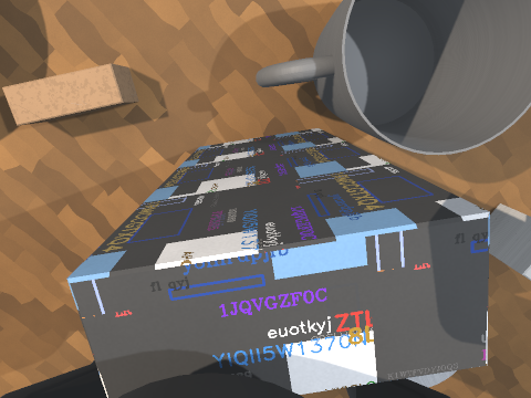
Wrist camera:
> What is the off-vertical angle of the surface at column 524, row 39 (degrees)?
1 degree
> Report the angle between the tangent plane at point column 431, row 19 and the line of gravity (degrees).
4 degrees
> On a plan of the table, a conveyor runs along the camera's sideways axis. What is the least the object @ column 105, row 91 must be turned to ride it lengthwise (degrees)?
12 degrees
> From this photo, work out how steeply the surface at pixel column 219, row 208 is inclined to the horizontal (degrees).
90 degrees
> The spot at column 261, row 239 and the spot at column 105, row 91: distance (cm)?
19 cm
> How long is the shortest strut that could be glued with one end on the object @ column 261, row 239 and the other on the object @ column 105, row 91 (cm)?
5 cm
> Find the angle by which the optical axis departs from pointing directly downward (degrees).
16 degrees
